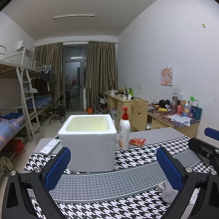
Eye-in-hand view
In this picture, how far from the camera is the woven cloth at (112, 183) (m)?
0.269
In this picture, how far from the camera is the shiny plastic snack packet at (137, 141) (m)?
0.493
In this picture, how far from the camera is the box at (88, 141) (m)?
0.281
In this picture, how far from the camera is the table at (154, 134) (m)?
0.613
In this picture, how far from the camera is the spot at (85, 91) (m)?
3.844
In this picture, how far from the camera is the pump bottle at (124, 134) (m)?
0.432
